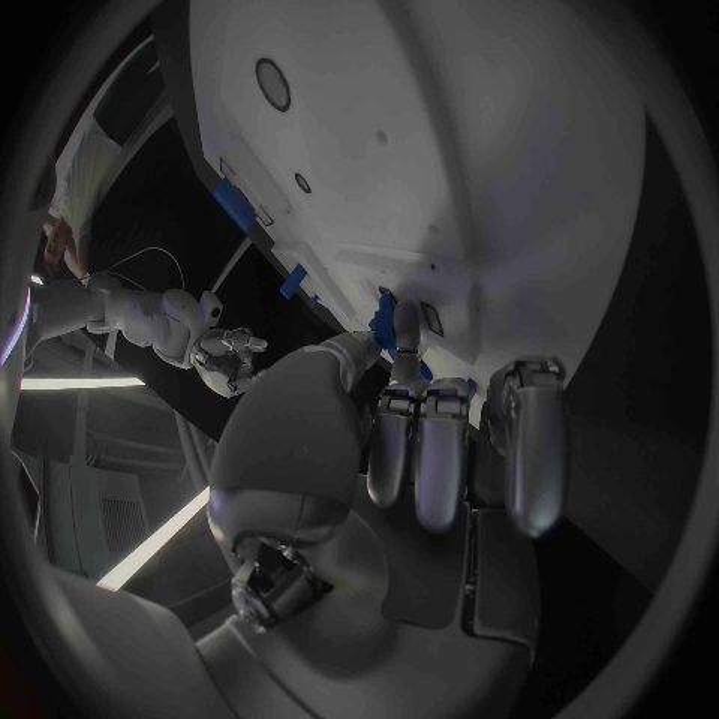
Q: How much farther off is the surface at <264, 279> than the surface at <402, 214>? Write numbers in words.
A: ninety-six centimetres
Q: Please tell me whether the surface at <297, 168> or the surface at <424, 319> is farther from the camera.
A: the surface at <424, 319>
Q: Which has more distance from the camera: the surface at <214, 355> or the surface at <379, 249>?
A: the surface at <214, 355>
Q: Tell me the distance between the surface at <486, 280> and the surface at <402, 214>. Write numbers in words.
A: four centimetres
